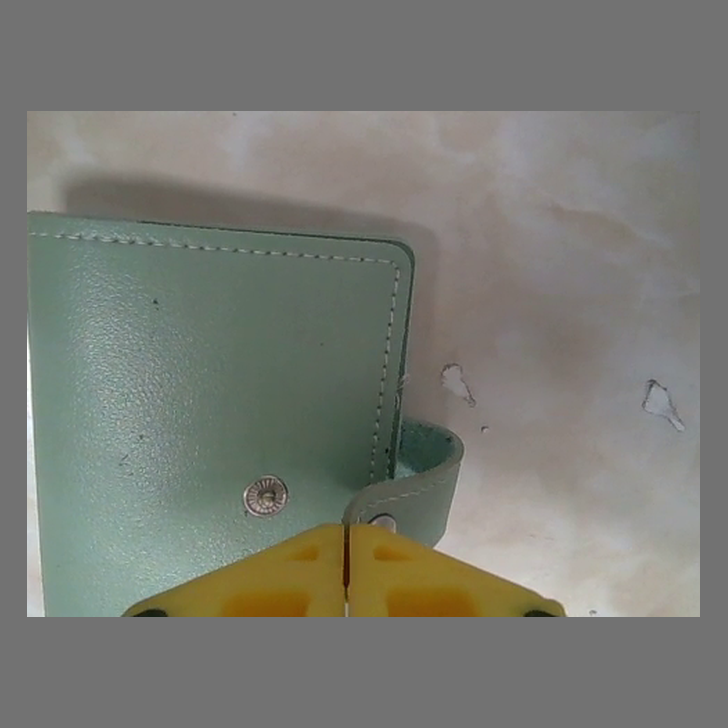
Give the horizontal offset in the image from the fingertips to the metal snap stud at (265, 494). Left: 1.7cm
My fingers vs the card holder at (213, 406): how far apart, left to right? Left: 2.6cm
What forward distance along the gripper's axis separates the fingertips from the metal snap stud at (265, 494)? 1.9cm
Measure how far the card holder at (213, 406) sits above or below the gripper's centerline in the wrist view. Up: 1.5cm
